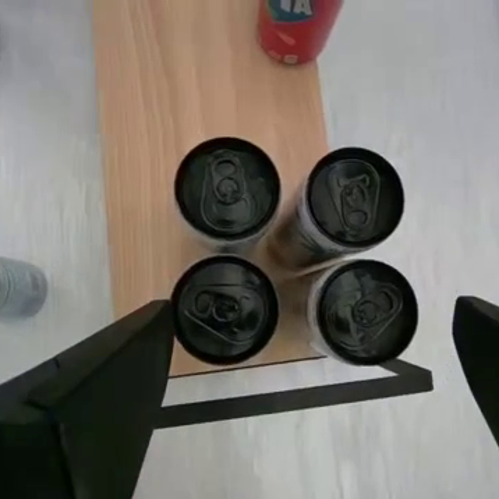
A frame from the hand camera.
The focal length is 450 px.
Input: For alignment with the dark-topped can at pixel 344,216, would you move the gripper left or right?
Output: right
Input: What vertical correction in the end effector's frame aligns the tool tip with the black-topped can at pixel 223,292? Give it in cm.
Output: 4.3 centimetres down
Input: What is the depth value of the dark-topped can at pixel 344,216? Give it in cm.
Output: 23.9 centimetres
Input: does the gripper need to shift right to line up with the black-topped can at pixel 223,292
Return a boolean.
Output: false
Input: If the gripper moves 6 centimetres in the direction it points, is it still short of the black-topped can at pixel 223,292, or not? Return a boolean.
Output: true
